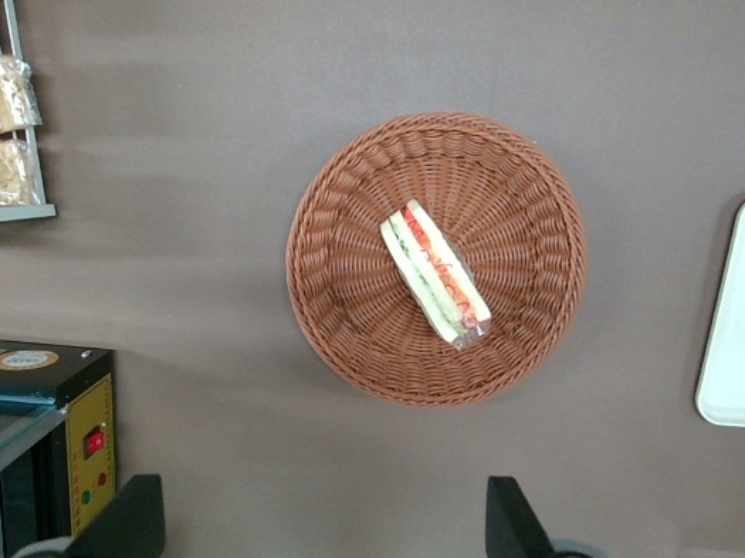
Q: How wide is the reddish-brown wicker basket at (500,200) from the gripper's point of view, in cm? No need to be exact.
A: For the reddish-brown wicker basket at (500,200), the width is 29cm.
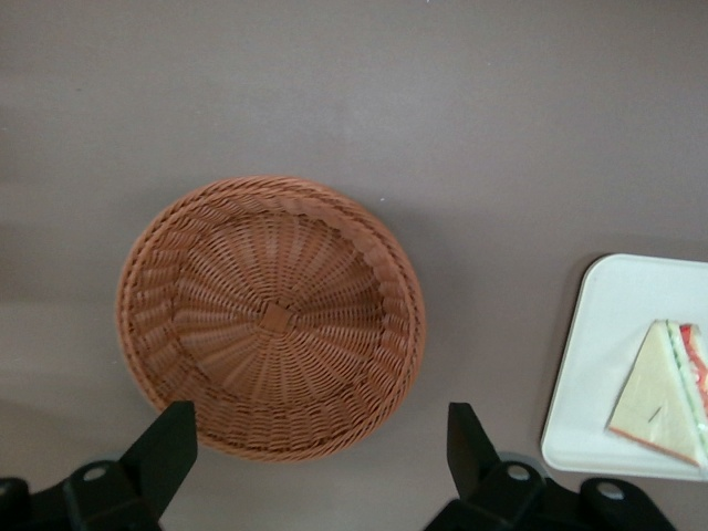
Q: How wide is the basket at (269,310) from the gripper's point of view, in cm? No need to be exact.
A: For the basket at (269,310), the width is 29cm.
